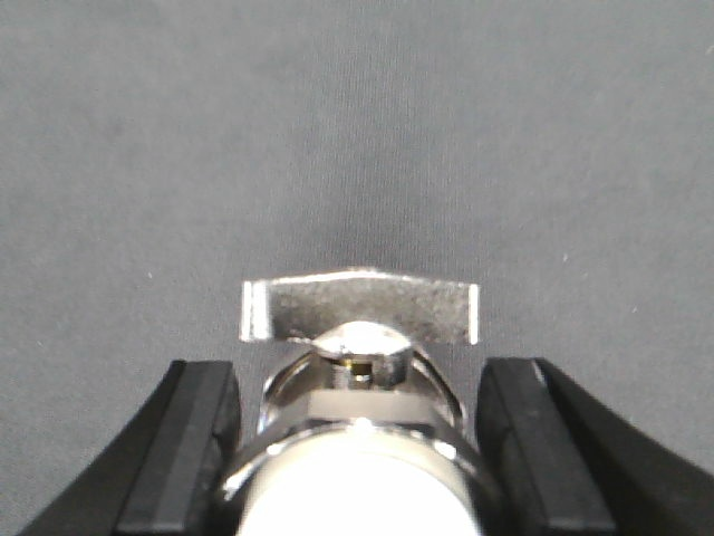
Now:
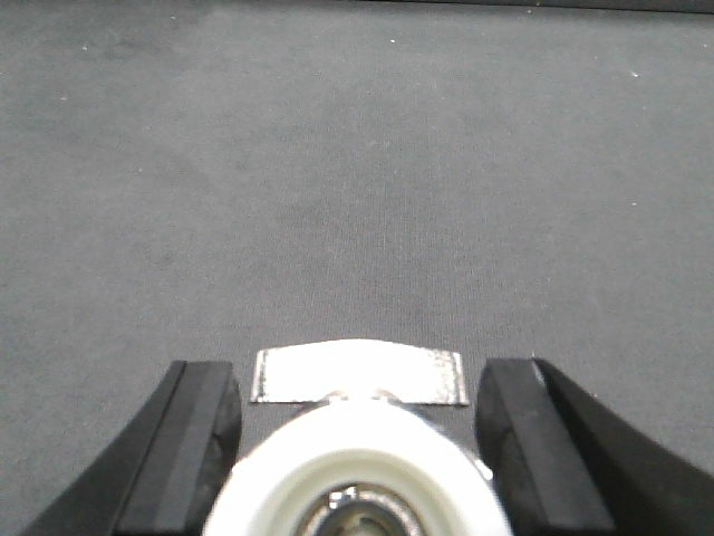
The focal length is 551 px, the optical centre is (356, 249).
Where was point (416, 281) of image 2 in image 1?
[428, 161]
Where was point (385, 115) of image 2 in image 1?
out of view
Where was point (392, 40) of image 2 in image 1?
out of view
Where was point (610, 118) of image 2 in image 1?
out of view
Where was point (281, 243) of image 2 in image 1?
[259, 107]
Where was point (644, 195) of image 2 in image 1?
out of view
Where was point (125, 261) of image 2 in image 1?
[63, 131]
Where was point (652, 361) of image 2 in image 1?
[704, 265]
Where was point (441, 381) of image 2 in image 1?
moved
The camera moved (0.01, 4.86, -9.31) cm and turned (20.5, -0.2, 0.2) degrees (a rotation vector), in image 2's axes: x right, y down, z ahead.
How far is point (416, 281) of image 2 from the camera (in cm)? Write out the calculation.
In image 1: (428, 161)
Lens distortion: small
Without the rotation = (428, 161) rotated by (-20.5, 0.2, -0.2) degrees = (431, 360)
Parallax in y = 360 - 281 = 79 px
Pixels from centre = 360 - 249 = 111 px
Depth = (focal length * move down - pixels from centre * move ahead) / parallax = (551 * 4.86 - 111 * (-9.31)) / 79 = (2677.86 - (-1033.41)) / 79 = 3711.27 / 79 = 47.0 cm
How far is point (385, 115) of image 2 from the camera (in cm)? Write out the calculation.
In image 1: out of view, so can't triangulate
Estimated depth ~ 64.0 cm
